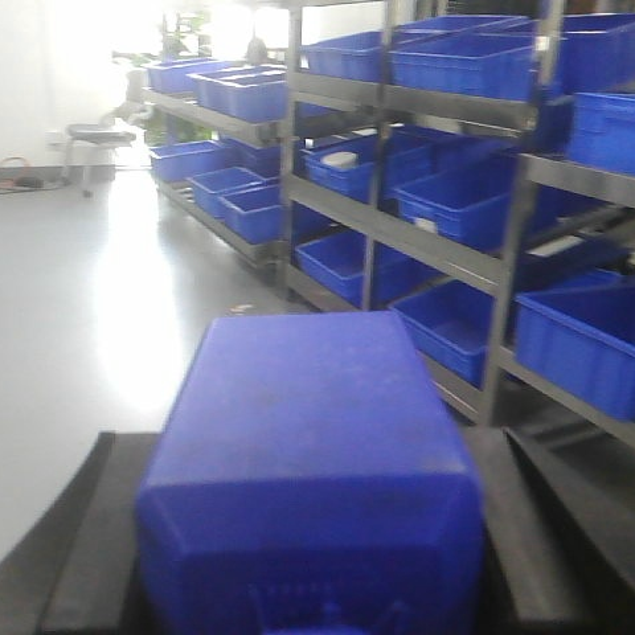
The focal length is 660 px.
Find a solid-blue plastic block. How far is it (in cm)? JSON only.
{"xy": [311, 488], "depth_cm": 7.9}
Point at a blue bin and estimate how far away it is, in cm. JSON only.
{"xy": [631, 349], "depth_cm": 131.7}
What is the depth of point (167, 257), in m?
3.400
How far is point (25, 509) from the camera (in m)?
1.535
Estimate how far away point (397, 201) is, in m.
2.128
